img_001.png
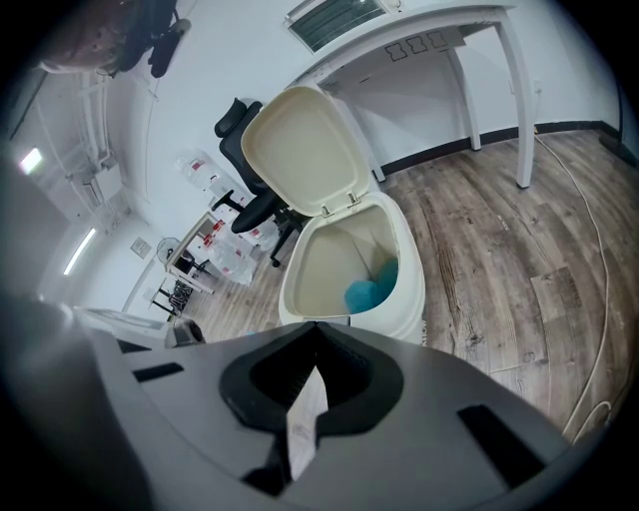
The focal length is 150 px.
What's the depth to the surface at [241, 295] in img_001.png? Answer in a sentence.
I'd estimate 123.3 centimeters.
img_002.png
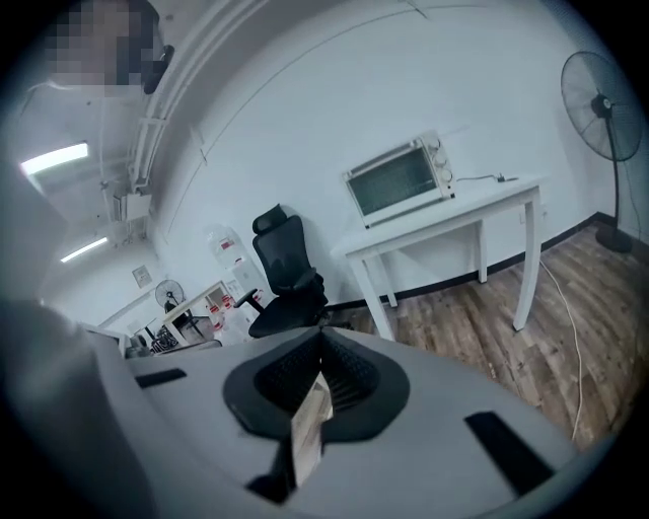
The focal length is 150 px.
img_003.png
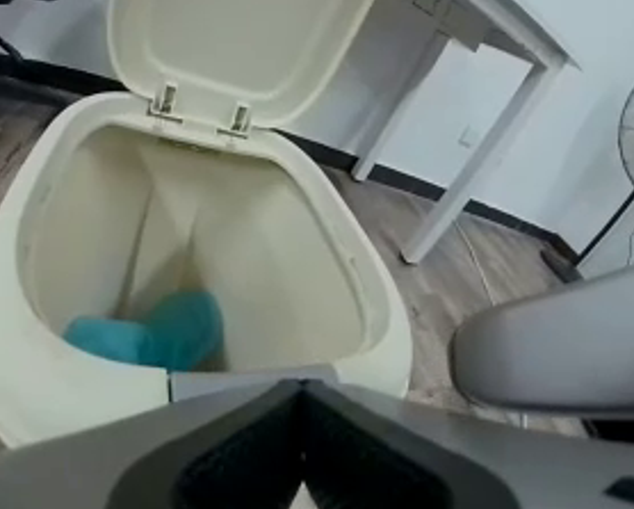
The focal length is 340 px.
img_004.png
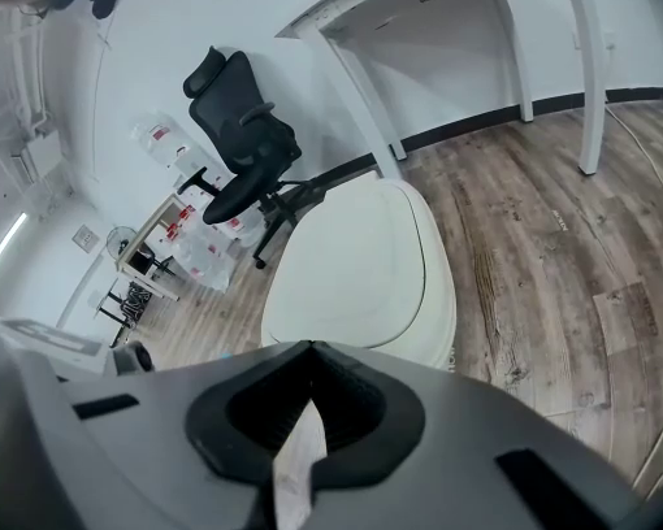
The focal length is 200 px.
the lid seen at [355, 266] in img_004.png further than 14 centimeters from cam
yes
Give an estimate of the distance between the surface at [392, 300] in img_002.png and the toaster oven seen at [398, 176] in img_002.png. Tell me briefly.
About 96.7 centimeters apart.
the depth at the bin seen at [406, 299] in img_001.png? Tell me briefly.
13.2 centimeters from the camera.
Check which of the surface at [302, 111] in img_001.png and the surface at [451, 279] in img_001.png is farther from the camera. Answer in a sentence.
The surface at [451, 279] in img_001.png is the farther one.
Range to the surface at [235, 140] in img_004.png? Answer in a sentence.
The camera is 91.9 centimeters from the surface at [235, 140] in img_004.png.
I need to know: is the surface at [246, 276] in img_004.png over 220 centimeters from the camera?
no
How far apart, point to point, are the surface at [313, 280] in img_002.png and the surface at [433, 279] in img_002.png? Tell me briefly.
Best guess: 91.5 centimeters.
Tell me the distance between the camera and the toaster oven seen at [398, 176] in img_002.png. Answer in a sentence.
I'd estimate 51.2 centimeters.
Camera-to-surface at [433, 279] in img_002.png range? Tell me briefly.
Roughly 102.9 centimeters from the viewpoint.
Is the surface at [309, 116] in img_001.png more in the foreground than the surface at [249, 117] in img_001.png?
yes
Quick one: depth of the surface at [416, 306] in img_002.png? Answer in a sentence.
It's 103.9 centimeters away.
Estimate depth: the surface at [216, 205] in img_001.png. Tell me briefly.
Looks like 87.4 centimeters.
